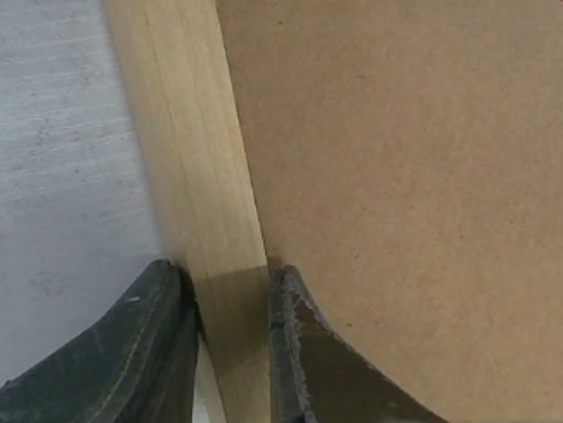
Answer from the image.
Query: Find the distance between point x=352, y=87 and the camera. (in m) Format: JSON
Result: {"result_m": 0.156}
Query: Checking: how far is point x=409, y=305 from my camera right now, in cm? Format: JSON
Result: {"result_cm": 18.4}
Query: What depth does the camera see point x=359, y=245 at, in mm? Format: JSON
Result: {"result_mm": 171}
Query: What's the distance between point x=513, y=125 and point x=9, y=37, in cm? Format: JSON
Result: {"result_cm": 11.6}
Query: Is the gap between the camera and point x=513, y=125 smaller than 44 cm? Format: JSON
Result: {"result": true}
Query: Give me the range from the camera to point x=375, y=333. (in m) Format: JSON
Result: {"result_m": 0.181}
